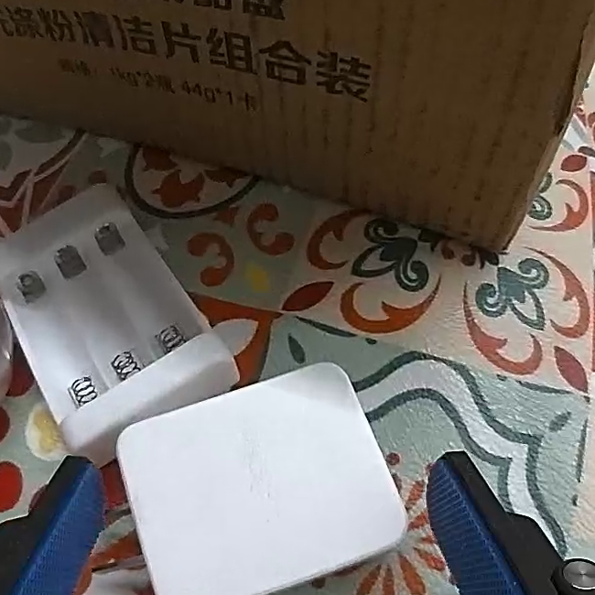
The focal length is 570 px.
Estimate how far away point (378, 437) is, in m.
0.14
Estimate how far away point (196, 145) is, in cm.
17.5
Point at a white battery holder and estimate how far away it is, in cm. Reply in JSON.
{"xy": [114, 340], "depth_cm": 14.6}
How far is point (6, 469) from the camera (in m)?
0.14
